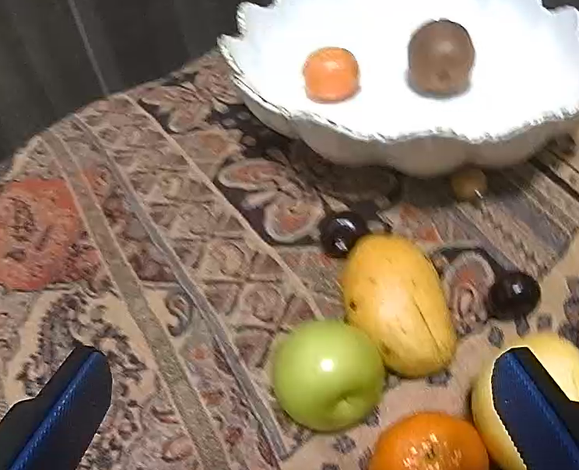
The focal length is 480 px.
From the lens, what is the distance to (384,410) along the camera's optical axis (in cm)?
20.7

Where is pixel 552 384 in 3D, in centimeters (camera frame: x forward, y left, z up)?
(8.6, -5.5, -3.2)

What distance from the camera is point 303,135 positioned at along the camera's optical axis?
26.6cm

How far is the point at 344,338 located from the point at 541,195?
176 millimetres

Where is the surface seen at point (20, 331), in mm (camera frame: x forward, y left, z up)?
(258, 165, -60)

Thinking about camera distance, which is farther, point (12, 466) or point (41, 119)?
point (41, 119)

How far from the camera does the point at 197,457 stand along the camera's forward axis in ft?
0.66

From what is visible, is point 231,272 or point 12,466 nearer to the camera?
point 12,466

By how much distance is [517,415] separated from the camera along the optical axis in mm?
92

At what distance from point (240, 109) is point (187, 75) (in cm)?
9.6

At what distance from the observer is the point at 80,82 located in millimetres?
482

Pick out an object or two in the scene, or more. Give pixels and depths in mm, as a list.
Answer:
- orange (428, 468): 155 mm
- green apple (328, 373): 185 mm
- yellow round fruit (578, 372): 155 mm
- patterned cloth (149, 248): 294 mm
- mango (398, 303): 211 mm

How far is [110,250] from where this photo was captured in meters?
0.30

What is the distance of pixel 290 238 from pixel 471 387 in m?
0.14

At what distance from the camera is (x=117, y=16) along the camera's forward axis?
1.511ft

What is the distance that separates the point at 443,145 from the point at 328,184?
0.10 m

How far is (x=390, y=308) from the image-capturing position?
211 millimetres

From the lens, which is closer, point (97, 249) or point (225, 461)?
point (225, 461)
